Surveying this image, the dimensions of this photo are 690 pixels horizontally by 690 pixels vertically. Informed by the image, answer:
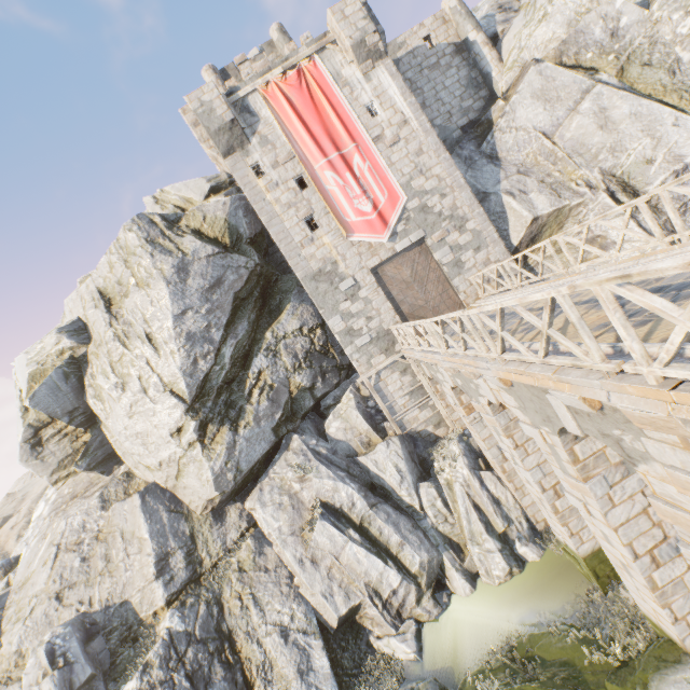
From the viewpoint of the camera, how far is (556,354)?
533cm

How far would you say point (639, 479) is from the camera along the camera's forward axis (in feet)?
22.2

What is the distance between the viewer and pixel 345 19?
15.4 metres

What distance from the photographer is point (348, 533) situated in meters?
13.6

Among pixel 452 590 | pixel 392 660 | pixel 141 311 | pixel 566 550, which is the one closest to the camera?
pixel 566 550

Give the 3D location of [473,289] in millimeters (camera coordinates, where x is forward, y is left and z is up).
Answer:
(16266, -6074, 2618)

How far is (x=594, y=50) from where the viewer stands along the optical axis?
634 inches

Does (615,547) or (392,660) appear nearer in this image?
(615,547)

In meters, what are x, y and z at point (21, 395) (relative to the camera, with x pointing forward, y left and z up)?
(21.25, 19.96, -3.09)

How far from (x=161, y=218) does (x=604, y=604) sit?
23421 millimetres

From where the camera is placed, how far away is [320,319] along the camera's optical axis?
17766mm

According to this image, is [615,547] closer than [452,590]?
Yes

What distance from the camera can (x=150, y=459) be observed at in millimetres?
16578

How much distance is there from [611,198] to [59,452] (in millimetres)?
31165

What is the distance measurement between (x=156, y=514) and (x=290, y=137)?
60.6 feet

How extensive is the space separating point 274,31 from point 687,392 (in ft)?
88.4

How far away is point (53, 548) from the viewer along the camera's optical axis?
55.2 feet

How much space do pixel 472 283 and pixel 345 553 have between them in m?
12.9

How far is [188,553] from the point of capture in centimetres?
1505

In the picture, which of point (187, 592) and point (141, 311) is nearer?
point (187, 592)

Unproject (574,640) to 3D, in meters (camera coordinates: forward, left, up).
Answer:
(8.70, -5.78, -7.47)

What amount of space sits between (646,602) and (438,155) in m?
16.9

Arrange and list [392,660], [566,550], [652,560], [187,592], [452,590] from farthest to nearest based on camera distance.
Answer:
[187,592]
[452,590]
[392,660]
[566,550]
[652,560]
